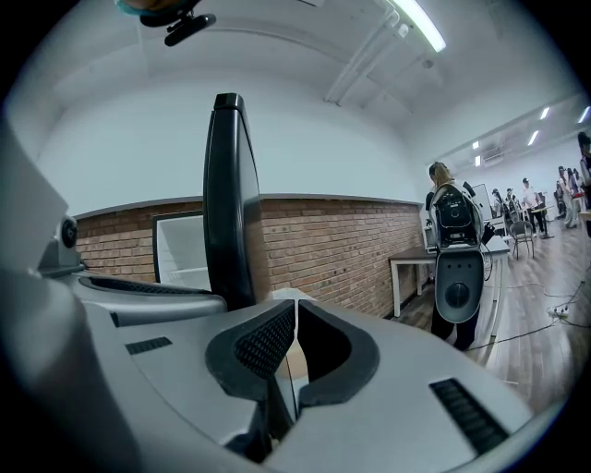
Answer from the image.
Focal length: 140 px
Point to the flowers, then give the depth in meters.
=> I don't see any flowers in this image.
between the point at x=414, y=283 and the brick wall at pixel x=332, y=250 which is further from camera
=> The point at x=414, y=283.
